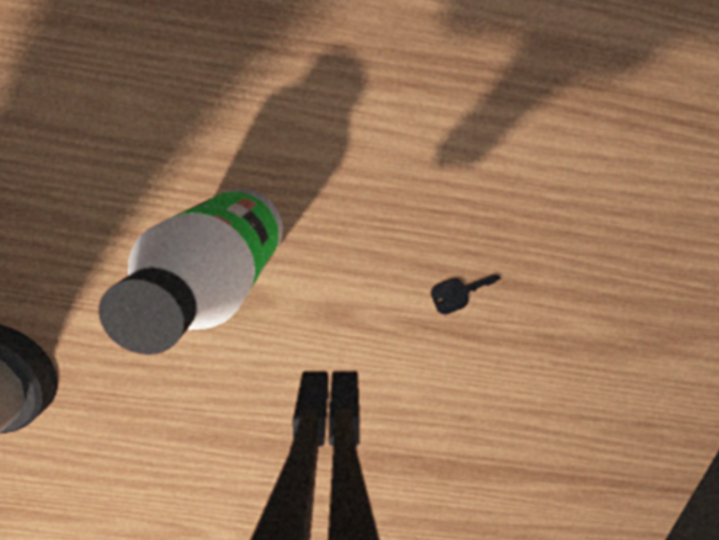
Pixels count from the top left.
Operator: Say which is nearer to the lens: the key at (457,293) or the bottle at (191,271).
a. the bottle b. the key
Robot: a
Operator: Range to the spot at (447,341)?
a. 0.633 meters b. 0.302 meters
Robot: b
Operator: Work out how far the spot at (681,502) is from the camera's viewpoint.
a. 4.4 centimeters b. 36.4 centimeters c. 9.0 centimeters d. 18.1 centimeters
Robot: b
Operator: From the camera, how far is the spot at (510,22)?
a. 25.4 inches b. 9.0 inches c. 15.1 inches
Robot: b
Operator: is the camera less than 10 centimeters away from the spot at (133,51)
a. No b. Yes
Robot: a
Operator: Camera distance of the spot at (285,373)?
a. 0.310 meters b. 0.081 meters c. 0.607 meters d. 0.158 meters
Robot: a
